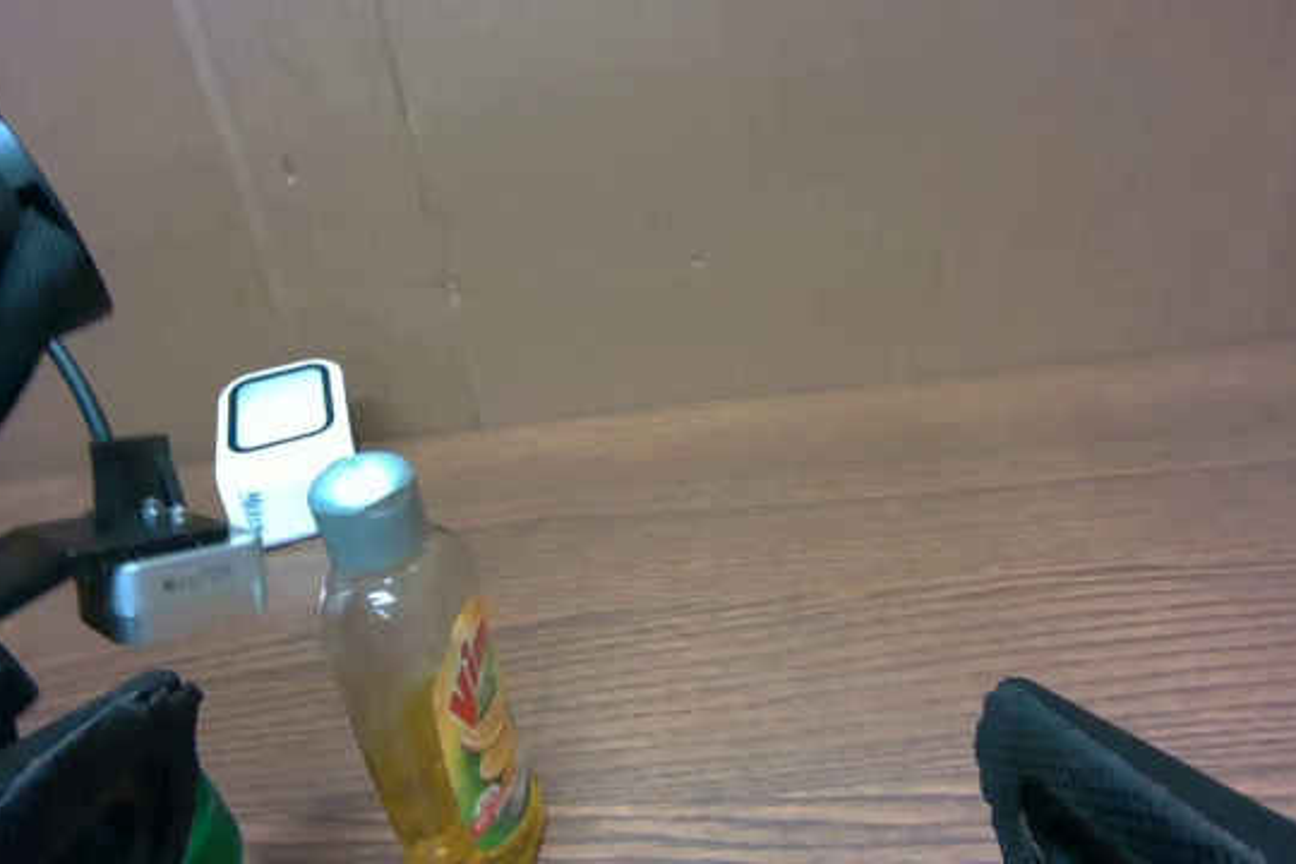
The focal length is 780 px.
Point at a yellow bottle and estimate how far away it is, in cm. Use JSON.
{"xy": [404, 608], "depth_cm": 22.8}
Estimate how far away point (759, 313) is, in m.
0.607
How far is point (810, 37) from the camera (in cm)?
51.9
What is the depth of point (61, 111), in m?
0.577
